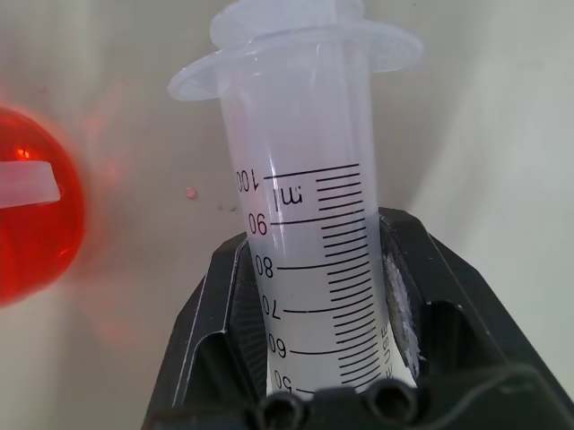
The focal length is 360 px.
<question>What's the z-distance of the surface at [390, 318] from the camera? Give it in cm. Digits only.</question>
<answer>8.6</answer>
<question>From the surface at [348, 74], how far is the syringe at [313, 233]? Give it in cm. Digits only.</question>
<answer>3.5</answer>
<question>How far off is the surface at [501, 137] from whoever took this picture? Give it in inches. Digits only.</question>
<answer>3.9</answer>
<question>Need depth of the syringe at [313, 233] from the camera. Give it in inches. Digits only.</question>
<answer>3.0</answer>
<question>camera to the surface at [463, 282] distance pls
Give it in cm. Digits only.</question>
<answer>6.4</answer>
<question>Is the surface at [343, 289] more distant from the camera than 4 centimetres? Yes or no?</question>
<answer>Yes</answer>
